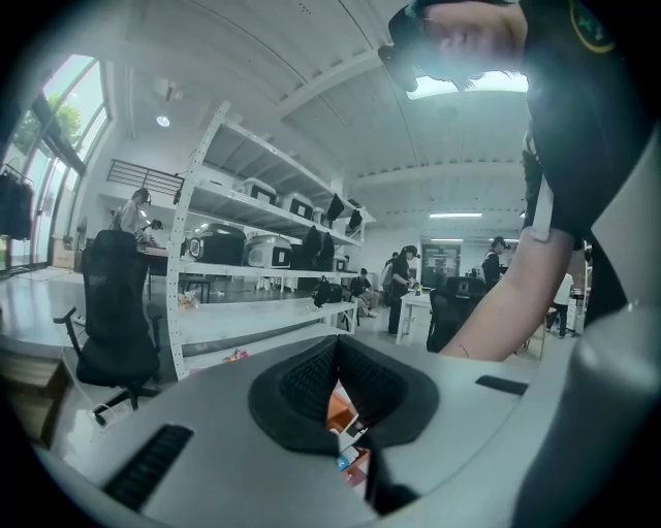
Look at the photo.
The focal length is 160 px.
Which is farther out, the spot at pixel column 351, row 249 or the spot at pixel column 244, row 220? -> spot at pixel column 351, row 249
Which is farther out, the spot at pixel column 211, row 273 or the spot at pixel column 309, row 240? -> spot at pixel column 309, row 240
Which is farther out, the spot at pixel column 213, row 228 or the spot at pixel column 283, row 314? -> spot at pixel column 283, row 314
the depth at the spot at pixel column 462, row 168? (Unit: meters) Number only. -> 1.83
